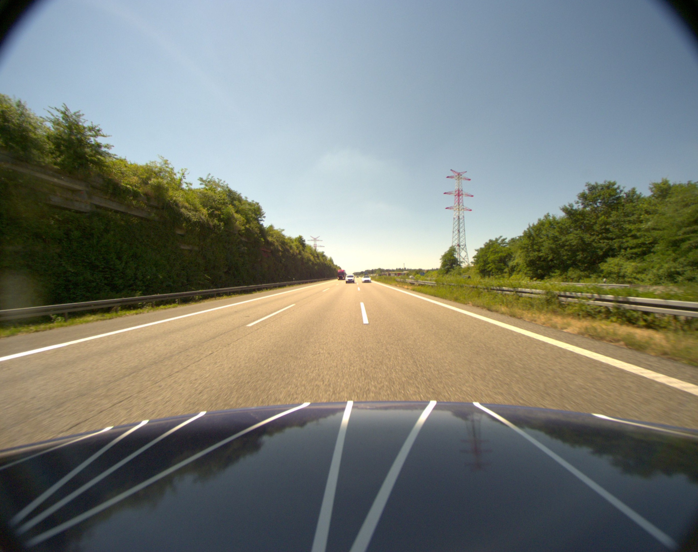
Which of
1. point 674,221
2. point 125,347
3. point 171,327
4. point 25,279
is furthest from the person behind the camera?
point 674,221

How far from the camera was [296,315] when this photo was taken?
10654mm

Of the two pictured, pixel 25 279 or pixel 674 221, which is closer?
pixel 25 279

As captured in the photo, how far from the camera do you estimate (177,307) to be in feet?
47.0

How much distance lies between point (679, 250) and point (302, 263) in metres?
61.2

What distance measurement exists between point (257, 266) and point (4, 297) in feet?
81.1

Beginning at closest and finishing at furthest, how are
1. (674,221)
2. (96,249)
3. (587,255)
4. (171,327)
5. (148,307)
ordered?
(171,327) → (96,249) → (148,307) → (674,221) → (587,255)

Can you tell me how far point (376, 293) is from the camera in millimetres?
20427

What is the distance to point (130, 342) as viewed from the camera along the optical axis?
6.76 meters

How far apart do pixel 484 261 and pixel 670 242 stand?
1344 inches

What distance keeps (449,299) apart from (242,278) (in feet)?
76.4

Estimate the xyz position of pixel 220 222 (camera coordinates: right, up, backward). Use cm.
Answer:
(-1436, 622, -2711)

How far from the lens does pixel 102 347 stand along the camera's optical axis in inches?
248

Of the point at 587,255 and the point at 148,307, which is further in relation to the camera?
the point at 587,255

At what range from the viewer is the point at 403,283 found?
3141 cm

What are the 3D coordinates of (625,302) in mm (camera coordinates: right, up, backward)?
(6796, -585, -6052)

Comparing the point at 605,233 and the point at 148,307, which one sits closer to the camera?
the point at 148,307

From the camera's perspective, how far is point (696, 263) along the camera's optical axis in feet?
72.7

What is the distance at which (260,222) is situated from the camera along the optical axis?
40.1 m

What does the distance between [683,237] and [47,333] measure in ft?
142

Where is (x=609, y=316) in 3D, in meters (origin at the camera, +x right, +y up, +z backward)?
(7.49, -1.10, -7.08)

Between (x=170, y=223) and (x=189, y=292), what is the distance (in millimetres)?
5876

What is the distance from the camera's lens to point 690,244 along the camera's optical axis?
68.0ft
